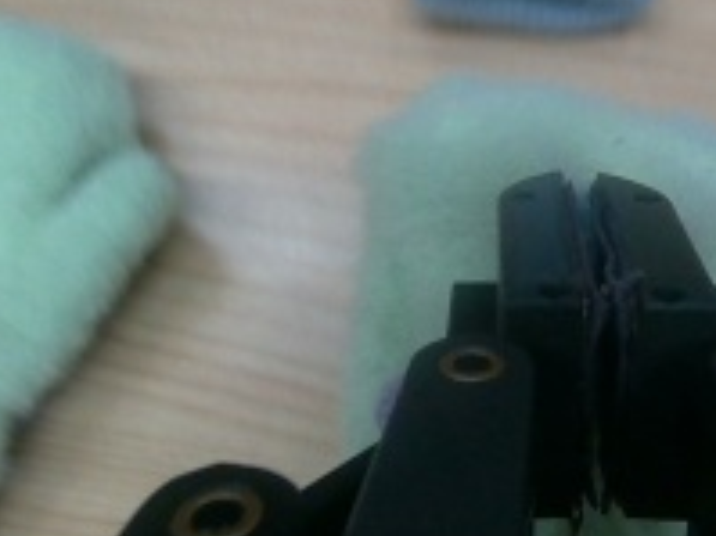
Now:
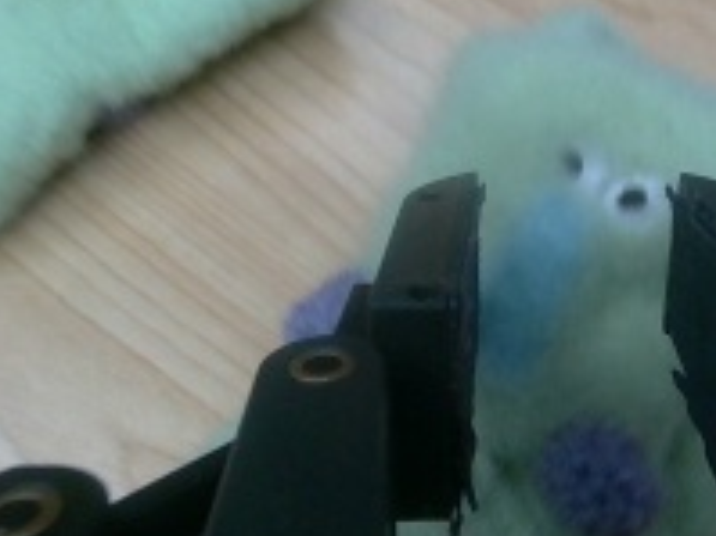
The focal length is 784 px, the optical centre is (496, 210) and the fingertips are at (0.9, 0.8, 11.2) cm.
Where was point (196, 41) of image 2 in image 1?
[83, 309]
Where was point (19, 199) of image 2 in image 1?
out of view
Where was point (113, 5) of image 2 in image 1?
out of view
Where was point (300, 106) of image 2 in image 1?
[206, 320]
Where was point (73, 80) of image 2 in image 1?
out of view
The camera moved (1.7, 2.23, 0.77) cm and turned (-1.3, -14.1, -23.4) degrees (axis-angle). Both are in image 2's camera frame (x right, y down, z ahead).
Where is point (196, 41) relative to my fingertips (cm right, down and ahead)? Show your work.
Match in image 1: (83, 309)
Lens distortion: small
With the camera's turn undone = (83, 309) rotated by (1.3, 14.1, 23.4) degrees = (300, 164)
Disparity in y = 164 − 41 = 123 px
Pixels from centre = 164 − 210 = -46 px
Depth = (focal length × move down − pixels from centre × move ahead) / disparity = (784 × 2.23 − (-46) × 0.77) / 123 = (1748.32 − (-35.42)) / 123 = 1783.74 / 123 = 14.5 cm
Right of the camera = (x − centre x) × depth / focal length = (196 − 496) × 14.5 / 784 = -5.5 cm
Down from the camera = (y − centre y) × depth / focal length = (41 − 210) × 14.5 / 784 = -3.1 cm
From the fingertips = (right, down, depth) − fingertips = (-5.5, -3.1, 14.5) − (0.9, 0.8, 11.2) = (-6.4, -3.9, 3.3) cm
Between the fingers? no
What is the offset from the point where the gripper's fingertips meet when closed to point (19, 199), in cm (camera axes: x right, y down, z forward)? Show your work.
Match in image 1: out of view, so can't triangulate
Depth ≈ 13.8 cm
Right of the camera = (x − centre x) × depth / focal length = (19 − 496) × 13.8 / 784 = -8.4 cm
Down from the camera = (y − centre y) × depth / focal length = (199 − 210) × 13.8 / 784 = -0.2 cm
From the fingertips = (right, down, depth) − fingertips = (-8.4, -0.2, 13.8) − (0.9, 0.8, 11.2) = (-9.3, -1.0, 2.6) cm
Between the fingers? no
